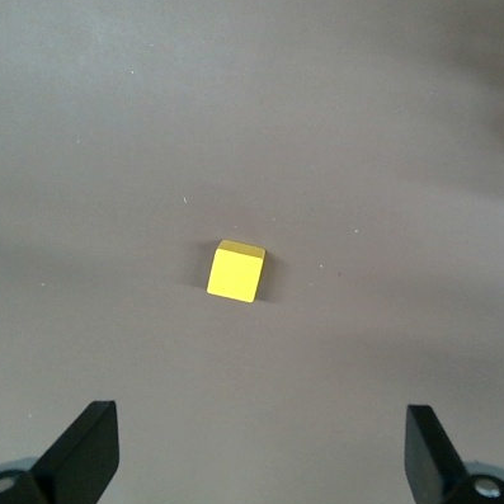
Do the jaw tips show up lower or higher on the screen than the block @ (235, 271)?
Lower.
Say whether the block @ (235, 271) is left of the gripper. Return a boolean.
True
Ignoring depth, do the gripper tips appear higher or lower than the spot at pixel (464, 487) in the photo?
Higher.
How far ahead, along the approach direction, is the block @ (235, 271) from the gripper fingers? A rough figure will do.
34 cm.
